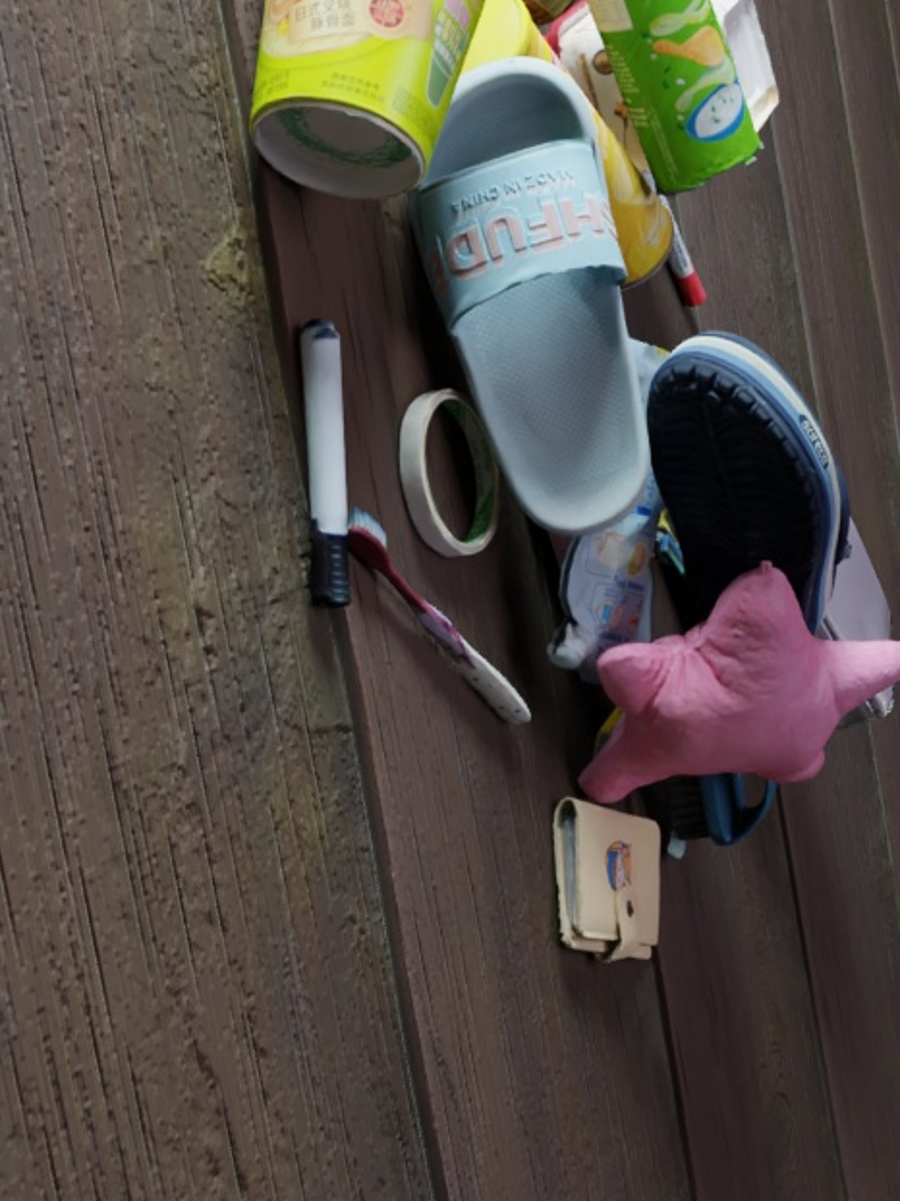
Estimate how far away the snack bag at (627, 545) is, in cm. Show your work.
Endpoints: (638, 339), (590, 683)
Physical size: about 19.4 cm
Size in pixels = sqrt((638 - 590)^2 + (683 - 339)^2) = 347 px
Focal length: about 1770 px
Distance = focal length * physical size / size in pixels = 1770 * 19.4 / 347 = 99.0 cm
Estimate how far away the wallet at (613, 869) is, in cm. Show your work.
Endpoints: (606, 806), (606, 962)
Physical size: about 8.9 cm
Size in pixels = 962 - 806 = 156 px
Distance = focal length * physical size / size in pixels = 1770 * 8.9 / 156 = 101.0 cm
